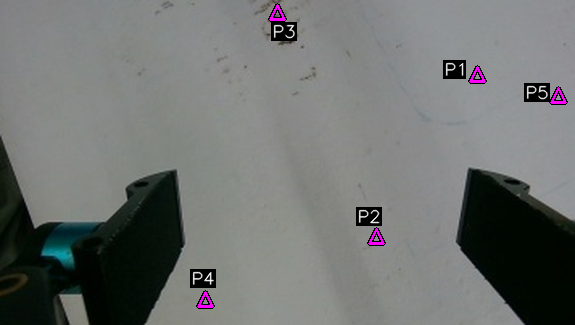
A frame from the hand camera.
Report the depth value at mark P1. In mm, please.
270 millimeters
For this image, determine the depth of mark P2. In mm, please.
257 millimeters
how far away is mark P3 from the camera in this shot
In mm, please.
279 millimeters
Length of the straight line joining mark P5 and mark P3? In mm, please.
224 millimeters
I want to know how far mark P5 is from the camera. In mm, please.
266 millimeters
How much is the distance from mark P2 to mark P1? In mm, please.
147 millimeters
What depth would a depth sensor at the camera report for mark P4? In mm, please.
255 millimeters
